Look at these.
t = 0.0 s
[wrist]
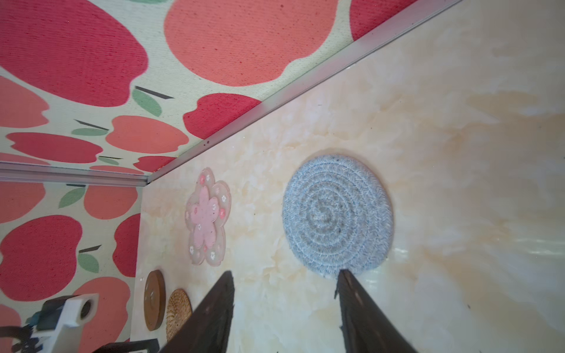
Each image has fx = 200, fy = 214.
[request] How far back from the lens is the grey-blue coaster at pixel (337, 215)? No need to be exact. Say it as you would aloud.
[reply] Seven inches
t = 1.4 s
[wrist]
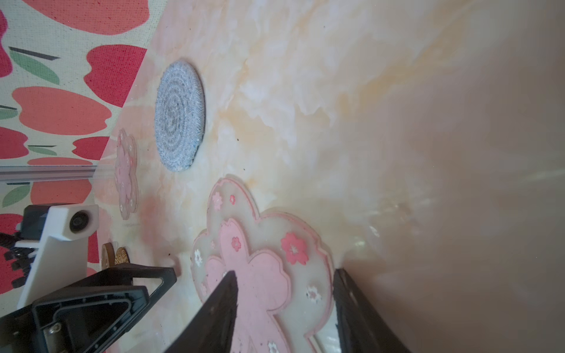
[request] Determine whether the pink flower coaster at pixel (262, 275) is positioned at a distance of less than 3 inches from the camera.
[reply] Nope
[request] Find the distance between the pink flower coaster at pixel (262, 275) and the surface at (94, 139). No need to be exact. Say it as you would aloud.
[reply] Twenty-six inches
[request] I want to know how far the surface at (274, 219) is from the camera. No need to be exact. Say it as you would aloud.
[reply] Five inches
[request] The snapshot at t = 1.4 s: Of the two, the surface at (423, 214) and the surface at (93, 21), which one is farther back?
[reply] The surface at (93, 21)
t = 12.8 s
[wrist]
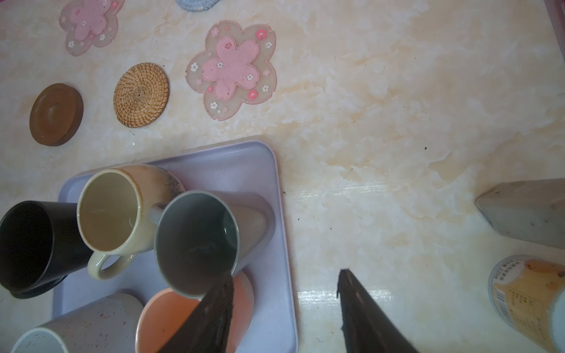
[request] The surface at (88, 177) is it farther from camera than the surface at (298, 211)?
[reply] Yep
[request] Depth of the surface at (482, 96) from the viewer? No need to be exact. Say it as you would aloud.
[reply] Nine inches
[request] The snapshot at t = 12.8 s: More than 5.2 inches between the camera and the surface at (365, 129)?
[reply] Yep
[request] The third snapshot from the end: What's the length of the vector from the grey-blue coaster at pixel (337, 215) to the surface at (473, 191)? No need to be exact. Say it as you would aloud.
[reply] Four inches
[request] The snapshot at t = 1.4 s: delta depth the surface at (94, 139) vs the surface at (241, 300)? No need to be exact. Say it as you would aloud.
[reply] Fifteen inches
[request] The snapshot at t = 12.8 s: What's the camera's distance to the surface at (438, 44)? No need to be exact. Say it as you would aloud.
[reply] Ten inches
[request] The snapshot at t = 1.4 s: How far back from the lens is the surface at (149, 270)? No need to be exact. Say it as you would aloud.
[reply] Eight inches
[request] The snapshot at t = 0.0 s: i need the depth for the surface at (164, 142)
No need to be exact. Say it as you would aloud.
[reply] Seventeen inches
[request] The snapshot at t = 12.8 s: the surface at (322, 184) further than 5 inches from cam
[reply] Yep
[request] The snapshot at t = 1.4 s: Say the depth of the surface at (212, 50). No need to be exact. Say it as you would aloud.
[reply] Six inches
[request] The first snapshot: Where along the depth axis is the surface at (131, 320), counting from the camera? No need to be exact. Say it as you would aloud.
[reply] Twenty-one inches
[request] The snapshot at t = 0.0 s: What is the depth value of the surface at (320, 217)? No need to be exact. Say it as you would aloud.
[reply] Seven inches
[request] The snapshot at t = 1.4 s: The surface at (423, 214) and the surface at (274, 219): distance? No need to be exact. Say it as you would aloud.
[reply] Three inches
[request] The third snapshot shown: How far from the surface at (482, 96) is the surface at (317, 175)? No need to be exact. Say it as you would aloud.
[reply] Eight inches
